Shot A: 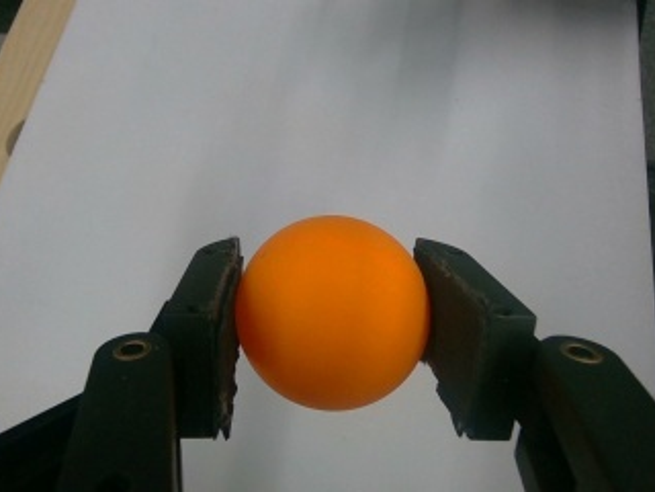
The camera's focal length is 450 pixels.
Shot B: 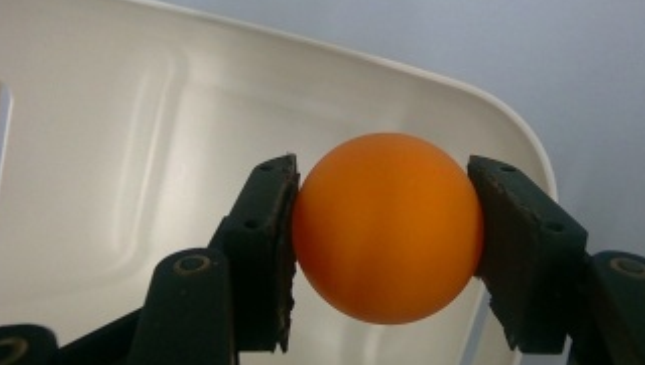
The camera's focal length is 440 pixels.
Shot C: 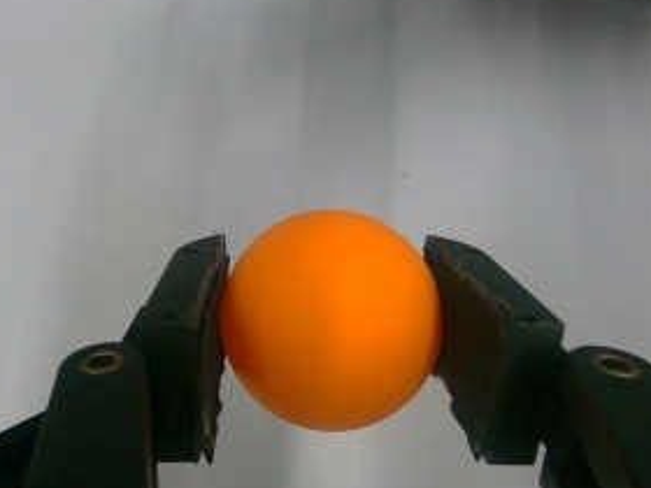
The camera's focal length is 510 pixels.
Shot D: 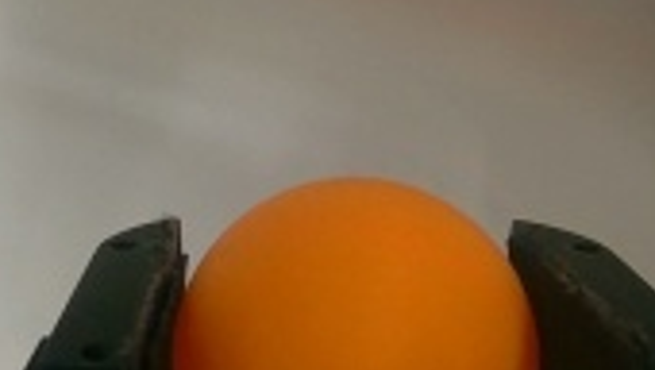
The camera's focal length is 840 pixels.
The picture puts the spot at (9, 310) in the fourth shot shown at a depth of 9 inches.
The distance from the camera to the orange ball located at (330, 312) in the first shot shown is 3 inches.
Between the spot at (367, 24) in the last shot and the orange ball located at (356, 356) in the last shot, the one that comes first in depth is the orange ball located at (356, 356) in the last shot.
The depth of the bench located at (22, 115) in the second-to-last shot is 9 inches.
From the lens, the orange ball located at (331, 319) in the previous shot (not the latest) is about 3 inches away.
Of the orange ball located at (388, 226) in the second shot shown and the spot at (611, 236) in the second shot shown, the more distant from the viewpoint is the spot at (611, 236) in the second shot shown.
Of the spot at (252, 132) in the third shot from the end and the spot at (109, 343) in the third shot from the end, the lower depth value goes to the spot at (109, 343) in the third shot from the end.
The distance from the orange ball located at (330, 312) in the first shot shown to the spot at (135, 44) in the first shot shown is 17 inches.
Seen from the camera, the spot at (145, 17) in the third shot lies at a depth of 10 inches.
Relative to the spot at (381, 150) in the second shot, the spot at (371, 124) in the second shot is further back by 7 inches.
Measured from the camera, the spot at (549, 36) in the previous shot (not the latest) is 10 inches away.
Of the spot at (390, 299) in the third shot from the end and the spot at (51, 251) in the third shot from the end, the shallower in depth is the spot at (390, 299) in the third shot from the end.
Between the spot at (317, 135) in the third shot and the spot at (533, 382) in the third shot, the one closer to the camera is the spot at (533, 382) in the third shot.
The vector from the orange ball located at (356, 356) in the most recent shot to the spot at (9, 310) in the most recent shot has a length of 7 inches.
